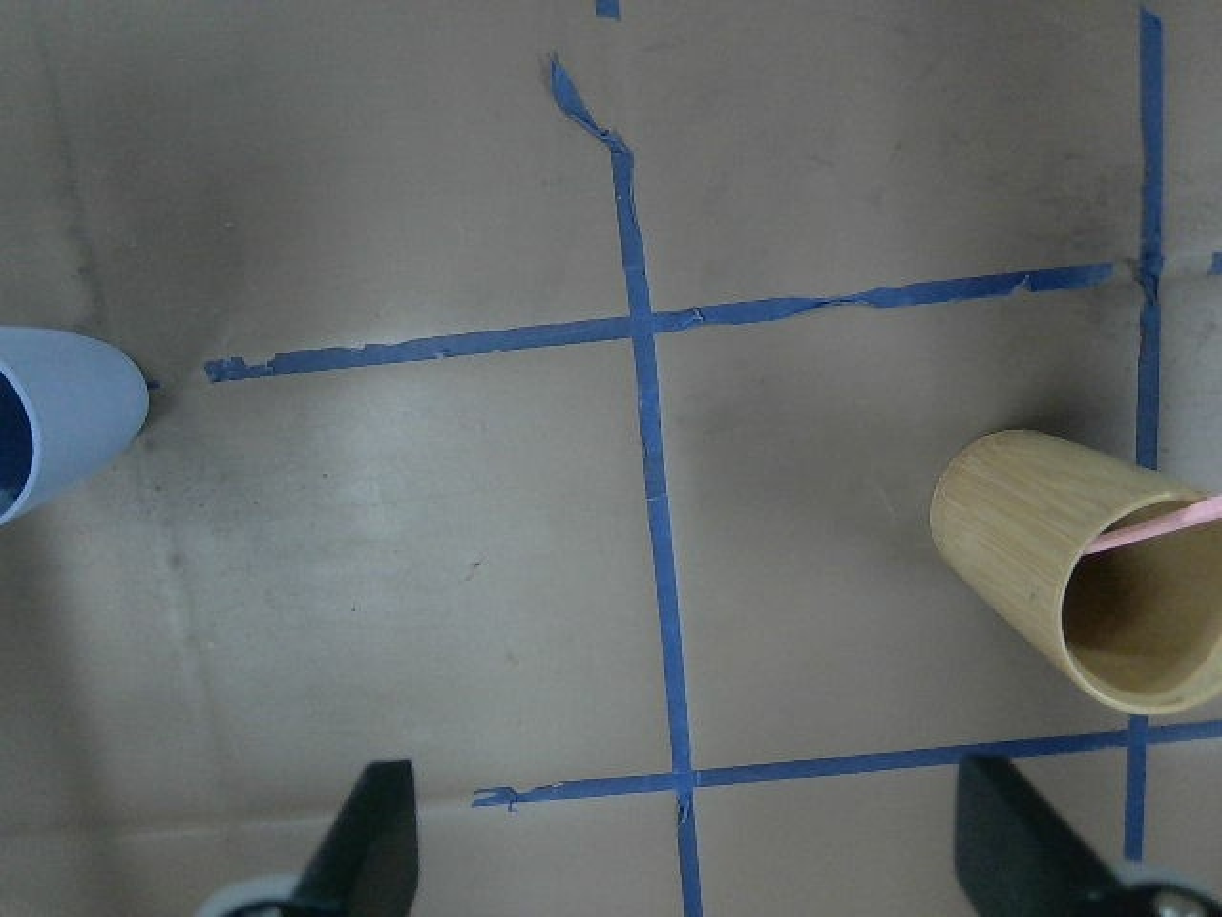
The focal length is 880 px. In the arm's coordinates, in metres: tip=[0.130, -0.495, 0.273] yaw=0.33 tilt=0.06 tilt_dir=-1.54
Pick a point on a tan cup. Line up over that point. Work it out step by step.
Tan cup: pixel (1127, 619)
Spot straight below the gripper: (651, 490)
Gap right in the image ≈ 0.198 m
Gap up in the image ≈ -0.046 m
Image right, in the arm's axes = (cos(yaw), sin(yaw)) = (cos(0.33), sin(0.33)) = (0.946, 0.324)
Image up, in the arm's axes = (-sin(yaw), cos(yaw)) = (-0.324, 0.946)
Move = gap right × image right + gap up × image up = 0.198 × (0.946, 0.324) + (-0.046) × (-0.324, 0.946) = (0.202, 0.021) m
Goal = tip + move = (0.130, -0.495) + (0.202, 0.021) = (0.332, -0.474) m
Length of the move = √(0.202² + 0.021²) = 0.203 m
Lined up to begin with (within 0.02 m)? 0.203 ≥ 0.02, so no
